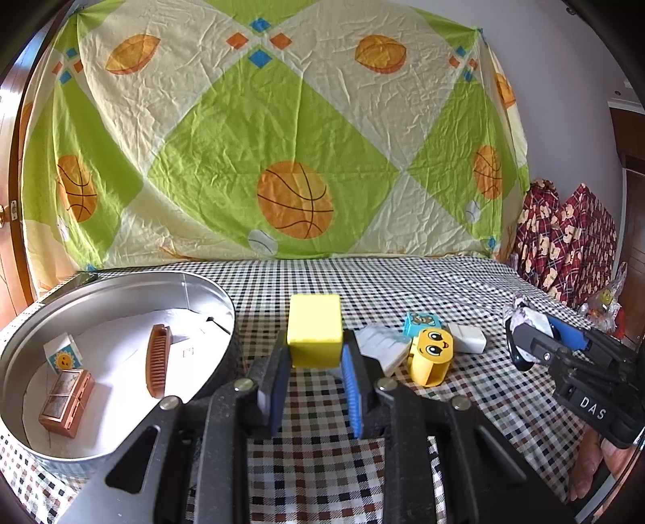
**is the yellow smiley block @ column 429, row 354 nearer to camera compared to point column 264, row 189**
Yes.

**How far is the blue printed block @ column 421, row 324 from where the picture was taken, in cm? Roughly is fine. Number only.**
25

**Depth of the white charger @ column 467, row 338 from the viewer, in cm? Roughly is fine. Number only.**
24

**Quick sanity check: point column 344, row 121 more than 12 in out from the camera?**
Yes.

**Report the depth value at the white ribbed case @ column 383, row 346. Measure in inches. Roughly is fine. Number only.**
9

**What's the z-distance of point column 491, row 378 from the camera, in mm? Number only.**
197

